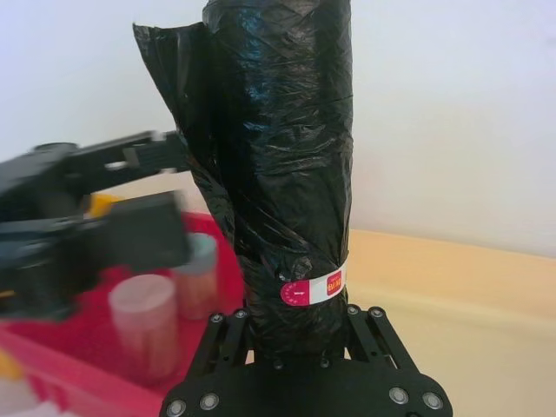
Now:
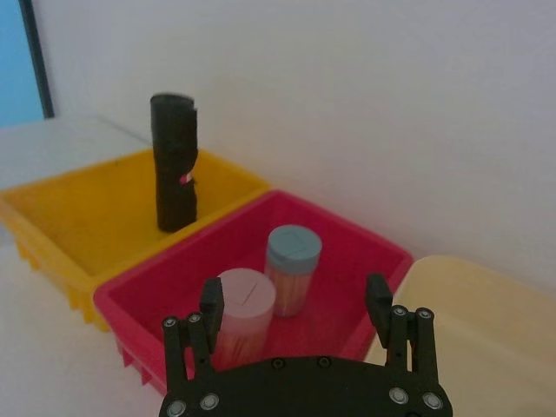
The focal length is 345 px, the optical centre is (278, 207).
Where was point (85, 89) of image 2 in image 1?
out of view
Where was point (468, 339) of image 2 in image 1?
[379, 297]
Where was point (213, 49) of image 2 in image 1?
[110, 102]
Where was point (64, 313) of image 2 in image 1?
out of view
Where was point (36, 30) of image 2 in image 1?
out of view
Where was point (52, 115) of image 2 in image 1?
out of view
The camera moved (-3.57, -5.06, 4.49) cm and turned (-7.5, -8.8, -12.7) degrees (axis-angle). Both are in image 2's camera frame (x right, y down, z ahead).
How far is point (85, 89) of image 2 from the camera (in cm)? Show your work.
In image 1: out of view, so can't triangulate
Depth by eye ≈ 69.6 cm
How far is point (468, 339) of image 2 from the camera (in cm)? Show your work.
In image 1: (379, 297)
Lens distortion: small
Corrected for the turn = (379, 297) rotated by (7.5, 8.8, 12.7) degrees = (417, 280)
Disparity in y = 280 - 339 = -59 px
Pixels from centre = 280 - 207 = 73 px
Depth = (focal length × move down - pixels from centre × move ahead) / disparity = (345 × (-5.06) - 73 × 4.49) / (-59) = (-1745.7 - 327.77) / (-59) = -2073.47 / (-59) = 35.1 cm
